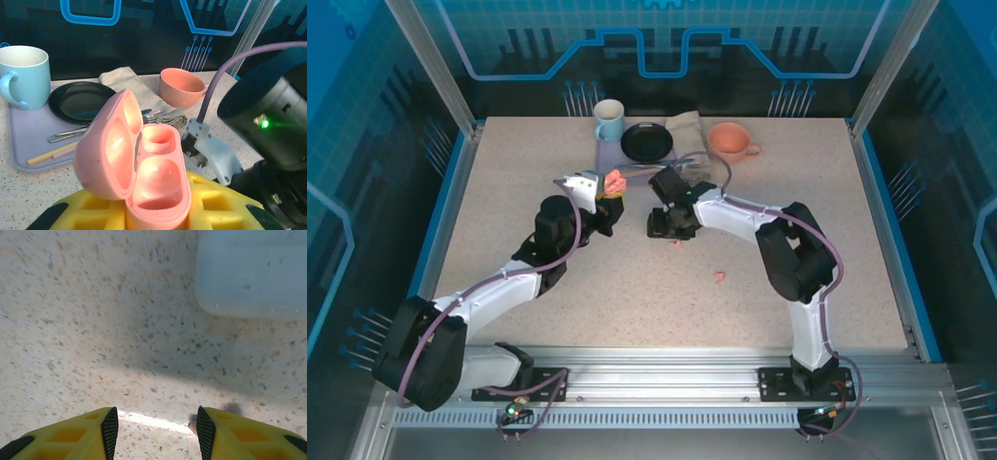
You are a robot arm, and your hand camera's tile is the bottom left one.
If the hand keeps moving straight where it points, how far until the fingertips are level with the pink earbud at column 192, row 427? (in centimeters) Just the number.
1.6
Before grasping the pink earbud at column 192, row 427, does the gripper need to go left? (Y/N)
N
